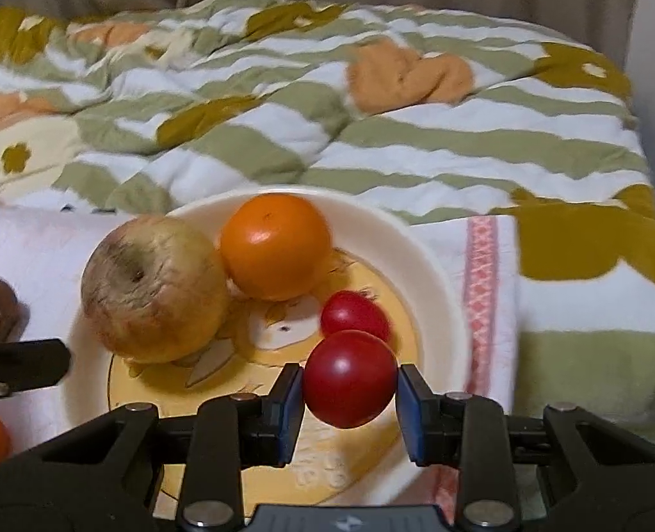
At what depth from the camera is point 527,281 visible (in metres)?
0.385

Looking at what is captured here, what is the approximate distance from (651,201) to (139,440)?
59.1 cm

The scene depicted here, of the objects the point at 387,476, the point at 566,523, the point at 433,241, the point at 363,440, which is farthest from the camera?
the point at 433,241

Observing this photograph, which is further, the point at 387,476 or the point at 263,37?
the point at 263,37

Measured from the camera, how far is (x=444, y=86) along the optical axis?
738mm

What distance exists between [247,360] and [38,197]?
640mm

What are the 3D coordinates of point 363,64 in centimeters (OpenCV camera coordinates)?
(5.9, -33.4, 74.1)

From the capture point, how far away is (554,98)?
698 mm

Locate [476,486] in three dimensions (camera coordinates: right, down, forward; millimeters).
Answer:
(22, 33, 64)

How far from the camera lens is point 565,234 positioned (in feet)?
1.301

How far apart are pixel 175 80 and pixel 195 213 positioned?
0.688 metres

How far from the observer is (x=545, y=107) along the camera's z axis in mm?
684

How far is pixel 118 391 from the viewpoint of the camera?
226mm

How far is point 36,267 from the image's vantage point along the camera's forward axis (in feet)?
0.994

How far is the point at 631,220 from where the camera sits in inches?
15.18

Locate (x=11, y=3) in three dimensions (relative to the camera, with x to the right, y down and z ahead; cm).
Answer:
(-115.2, -93.8, 124.5)

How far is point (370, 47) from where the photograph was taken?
0.795 m

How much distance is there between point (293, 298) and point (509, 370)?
0.372 feet

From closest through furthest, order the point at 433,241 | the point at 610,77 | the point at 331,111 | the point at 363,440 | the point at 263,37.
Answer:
the point at 363,440 < the point at 433,241 < the point at 331,111 < the point at 610,77 < the point at 263,37

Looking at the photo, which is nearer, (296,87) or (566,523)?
(566,523)

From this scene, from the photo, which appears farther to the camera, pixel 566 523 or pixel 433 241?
pixel 433 241

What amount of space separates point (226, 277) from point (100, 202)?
1.616 feet

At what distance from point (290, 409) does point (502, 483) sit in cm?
5.9
